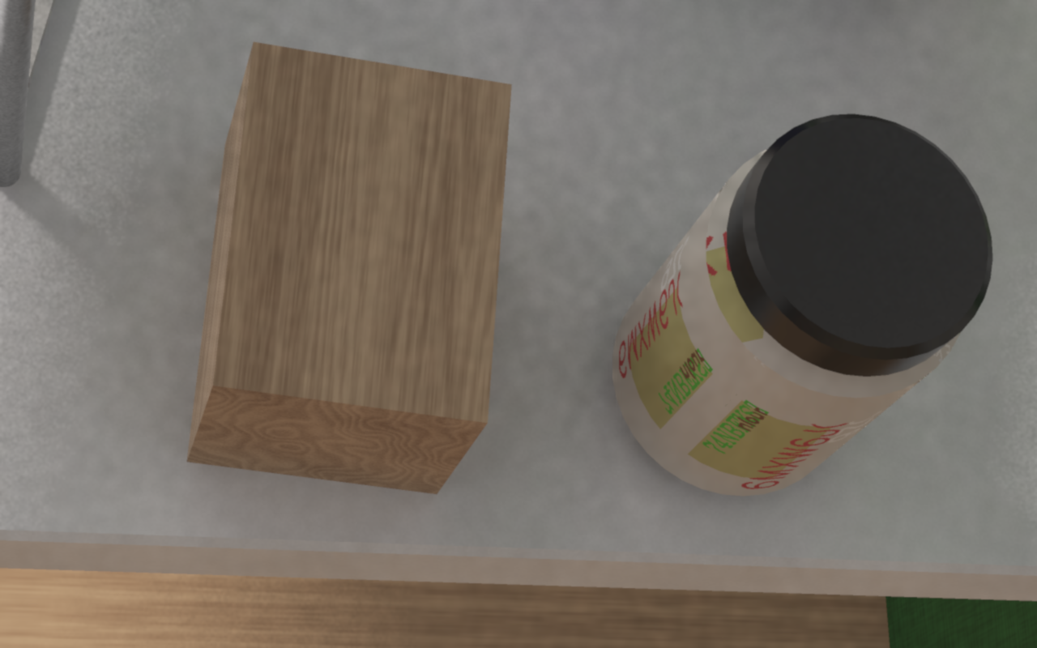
**What's the straight distance from the jar near <802, 304> over to point <1033, 124>?**
0.182 m

**Which is nearer to the camera, would you say: point <917, 388> or the block near <352, 272>?**
The block near <352, 272>

**What distance separates the jar near <802, 304> from the camera?**
0.490 m

**At what distance from the camera does point <247, 371> appear?**
0.505 m

**I need to know: is point <241, 410> over 0.3 m from the camera? True or false?**
True

